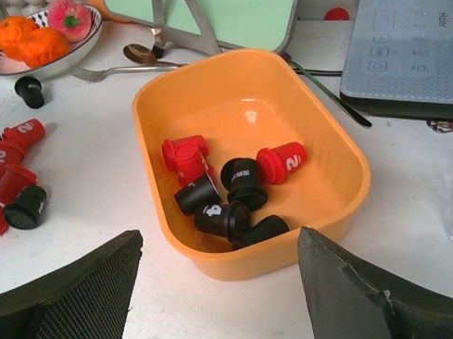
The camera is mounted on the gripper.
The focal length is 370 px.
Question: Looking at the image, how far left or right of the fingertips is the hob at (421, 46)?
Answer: 21.3 cm right.

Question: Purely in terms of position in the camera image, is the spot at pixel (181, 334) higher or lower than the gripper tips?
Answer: Lower.

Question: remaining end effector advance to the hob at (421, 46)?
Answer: 27.4 cm.

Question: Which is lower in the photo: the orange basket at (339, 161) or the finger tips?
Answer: The finger tips.

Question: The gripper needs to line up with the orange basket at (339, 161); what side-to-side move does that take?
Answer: 10.7 cm right.

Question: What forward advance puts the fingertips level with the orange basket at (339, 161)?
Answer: 13.7 cm.

